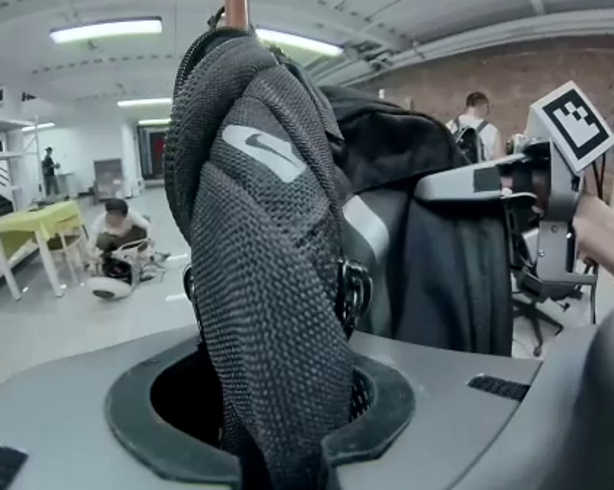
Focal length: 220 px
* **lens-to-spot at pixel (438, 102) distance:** 2.64 m.
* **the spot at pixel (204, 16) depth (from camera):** 1.58 m.
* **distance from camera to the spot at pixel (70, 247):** 1.44 m.
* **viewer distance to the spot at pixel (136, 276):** 1.64 m.
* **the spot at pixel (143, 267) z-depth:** 1.82 m.
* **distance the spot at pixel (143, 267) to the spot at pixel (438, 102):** 4.24 m.
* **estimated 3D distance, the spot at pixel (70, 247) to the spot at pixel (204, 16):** 3.09 m.
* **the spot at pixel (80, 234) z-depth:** 1.60 m.
